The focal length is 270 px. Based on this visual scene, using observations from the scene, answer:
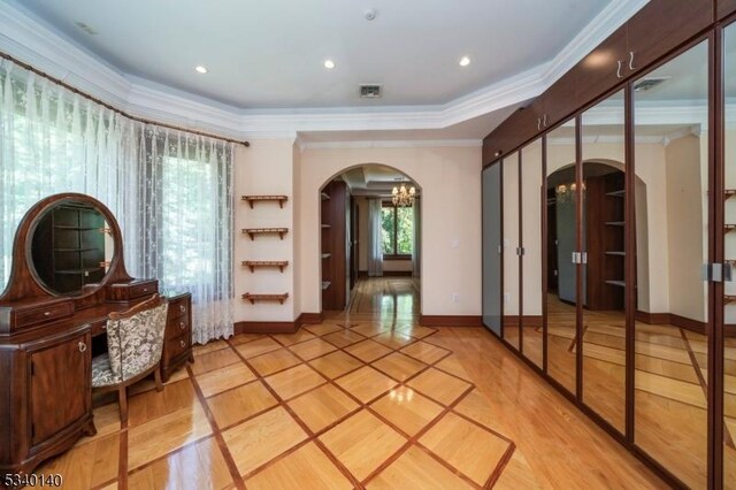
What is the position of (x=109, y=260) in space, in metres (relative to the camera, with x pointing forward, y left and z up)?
(2.41, 2.32, -0.14)

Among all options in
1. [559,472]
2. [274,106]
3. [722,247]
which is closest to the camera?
[722,247]

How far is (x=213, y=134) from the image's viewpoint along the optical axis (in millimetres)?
3361

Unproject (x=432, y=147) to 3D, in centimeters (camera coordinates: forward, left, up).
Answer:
(393, -95, 142)

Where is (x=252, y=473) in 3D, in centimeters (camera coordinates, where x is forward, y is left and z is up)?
(148, 64, -126)

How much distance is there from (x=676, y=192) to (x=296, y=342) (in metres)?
3.55

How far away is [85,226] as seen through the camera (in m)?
2.26

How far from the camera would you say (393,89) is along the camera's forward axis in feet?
9.75

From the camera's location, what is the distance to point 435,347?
3.19 m

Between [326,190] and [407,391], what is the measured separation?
3.67m

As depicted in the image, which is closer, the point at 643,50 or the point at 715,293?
the point at 715,293

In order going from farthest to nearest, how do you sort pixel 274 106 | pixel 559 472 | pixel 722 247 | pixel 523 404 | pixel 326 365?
pixel 274 106, pixel 326 365, pixel 523 404, pixel 559 472, pixel 722 247

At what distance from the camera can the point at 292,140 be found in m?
3.60

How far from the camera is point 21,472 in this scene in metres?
1.43

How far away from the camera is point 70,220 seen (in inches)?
84.6

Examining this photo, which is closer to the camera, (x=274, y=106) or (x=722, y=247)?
(x=722, y=247)

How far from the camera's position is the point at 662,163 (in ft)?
4.93

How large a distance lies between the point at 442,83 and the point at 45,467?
422cm

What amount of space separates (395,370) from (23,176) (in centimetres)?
329

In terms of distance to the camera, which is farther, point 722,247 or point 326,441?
point 326,441

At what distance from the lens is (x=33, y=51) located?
202 centimetres

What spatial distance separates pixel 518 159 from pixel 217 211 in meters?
3.56

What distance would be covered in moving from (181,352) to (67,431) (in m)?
1.01
